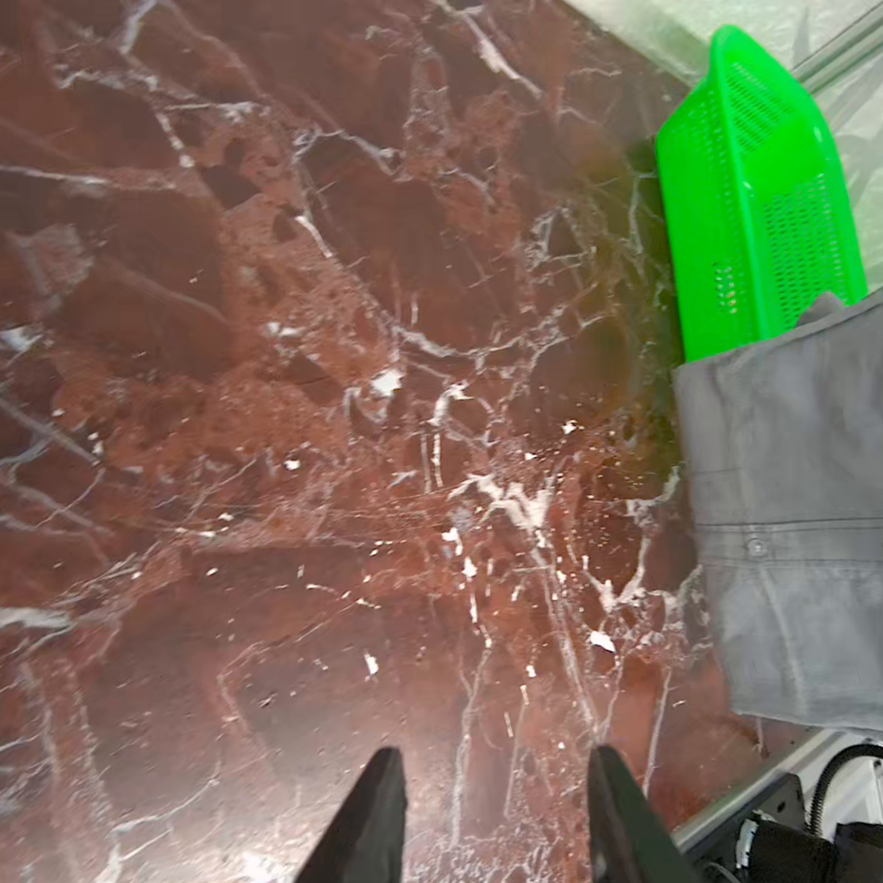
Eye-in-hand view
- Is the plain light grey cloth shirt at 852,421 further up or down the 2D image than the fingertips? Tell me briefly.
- The plain light grey cloth shirt at 852,421 is further up in the 2D image.
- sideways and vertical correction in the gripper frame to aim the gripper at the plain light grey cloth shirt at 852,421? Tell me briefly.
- Move the gripper 20.9 centimeters right and 2.6 centimeters down.
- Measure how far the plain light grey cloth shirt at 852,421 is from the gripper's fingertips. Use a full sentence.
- Right now, the plain light grey cloth shirt at 852,421 is 30.9 centimeters from the gripper tips.
